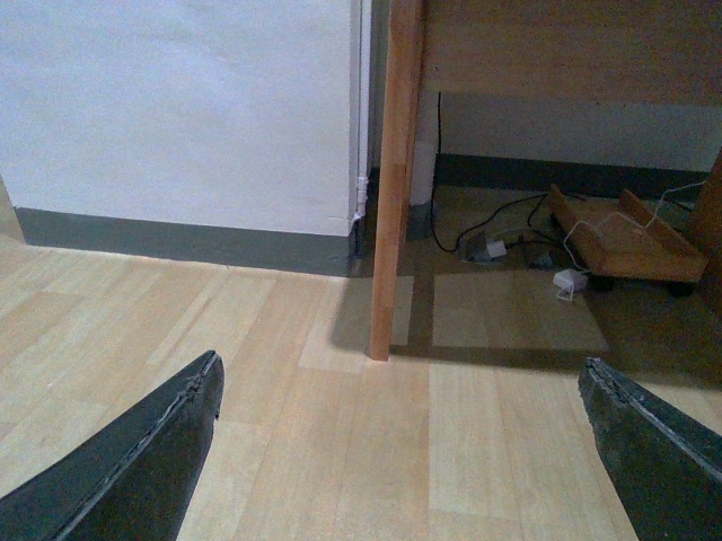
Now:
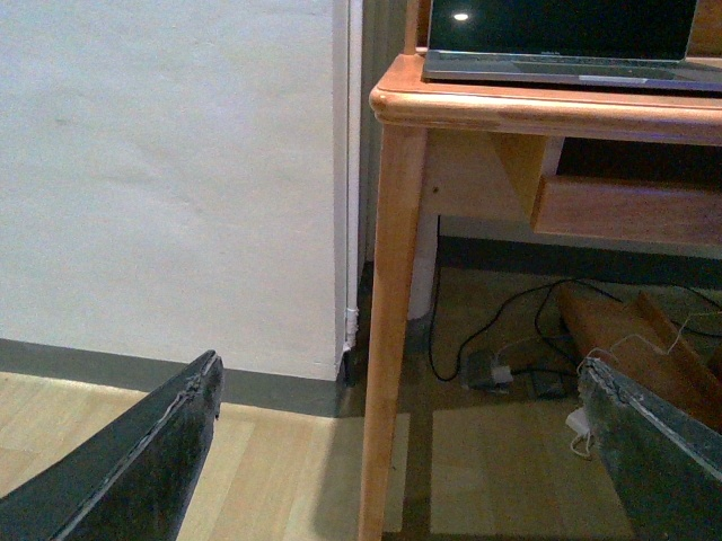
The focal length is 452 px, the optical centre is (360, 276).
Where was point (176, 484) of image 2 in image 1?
on the gripper
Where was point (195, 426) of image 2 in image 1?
on the gripper
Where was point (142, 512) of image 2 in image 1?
on the gripper
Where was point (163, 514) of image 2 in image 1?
on the gripper
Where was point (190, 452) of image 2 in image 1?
on the gripper
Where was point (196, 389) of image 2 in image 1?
on the gripper
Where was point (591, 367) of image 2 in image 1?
on the gripper
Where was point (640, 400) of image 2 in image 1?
on the gripper
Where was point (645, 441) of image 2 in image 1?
on the gripper
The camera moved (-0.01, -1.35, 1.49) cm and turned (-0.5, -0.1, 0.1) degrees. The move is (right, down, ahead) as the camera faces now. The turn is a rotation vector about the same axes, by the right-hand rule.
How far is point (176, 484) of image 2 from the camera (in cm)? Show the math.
Same point in image 1: it moves with the camera, so can't triangulate
Estimated depth ≈ 8.1 cm
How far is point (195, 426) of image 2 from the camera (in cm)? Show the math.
Same point in image 1: it moves with the camera, so can't triangulate
Estimated depth ≈ 8.6 cm
